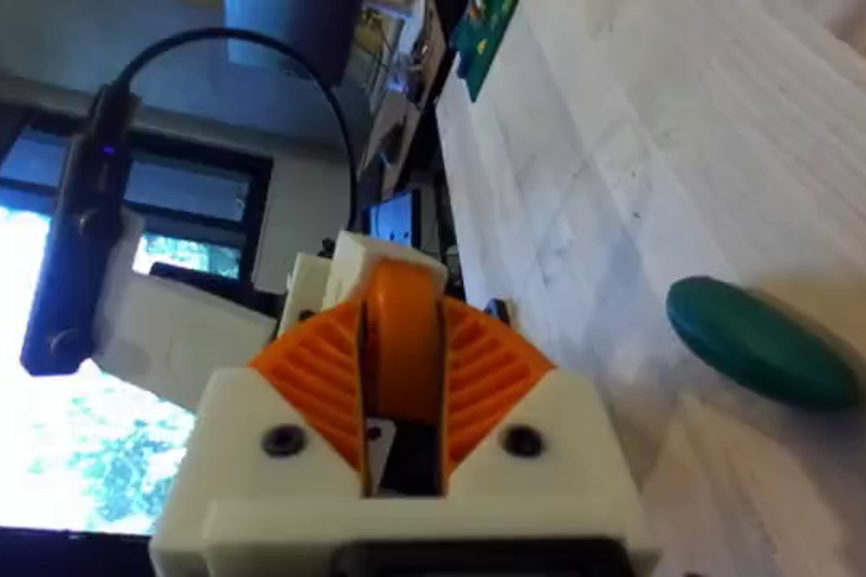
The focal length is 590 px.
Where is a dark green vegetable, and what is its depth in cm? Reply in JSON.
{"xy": [764, 338], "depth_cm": 21.5}
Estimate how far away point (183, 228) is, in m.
3.21
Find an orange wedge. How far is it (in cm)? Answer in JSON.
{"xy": [403, 340], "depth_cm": 15.1}
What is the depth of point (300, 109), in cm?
321.6
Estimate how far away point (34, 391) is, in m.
2.52
